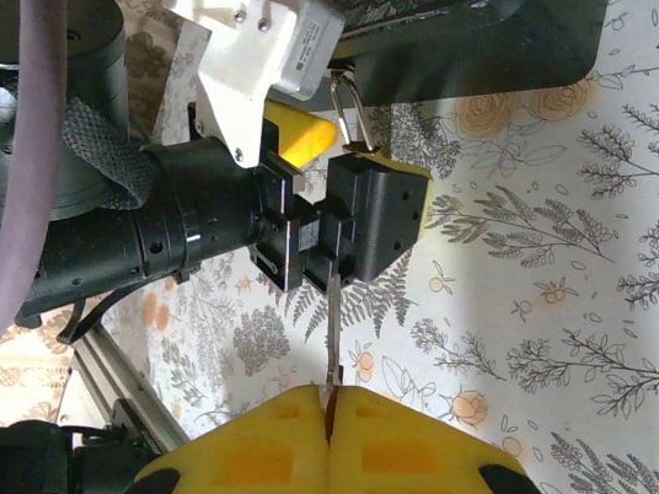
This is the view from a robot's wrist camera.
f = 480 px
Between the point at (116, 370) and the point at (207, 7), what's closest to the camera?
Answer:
the point at (207, 7)
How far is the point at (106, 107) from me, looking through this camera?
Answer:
13.9 centimetres
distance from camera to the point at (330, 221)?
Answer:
21.8 centimetres
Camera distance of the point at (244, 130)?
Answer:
20.4 centimetres
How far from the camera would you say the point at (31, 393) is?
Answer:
69.5 centimetres
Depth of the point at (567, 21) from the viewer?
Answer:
18.6 centimetres
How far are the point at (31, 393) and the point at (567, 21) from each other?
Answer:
79.5 centimetres
